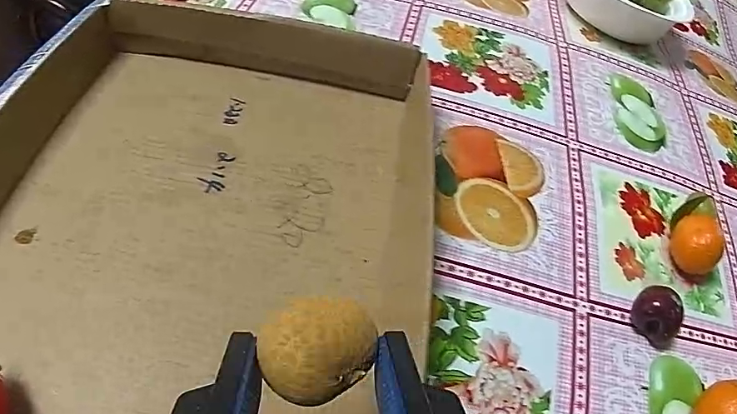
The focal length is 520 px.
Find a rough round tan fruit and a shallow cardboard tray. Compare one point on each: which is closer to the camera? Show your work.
Rough round tan fruit: pixel (316, 348), depth ≈ 10.9 cm
Shallow cardboard tray: pixel (141, 186), depth ≈ 24.1 cm
Depths: 10.9 < 24.1
Closer: rough round tan fruit
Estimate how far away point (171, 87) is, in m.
0.291
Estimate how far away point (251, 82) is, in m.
0.299
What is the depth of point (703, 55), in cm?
40.6
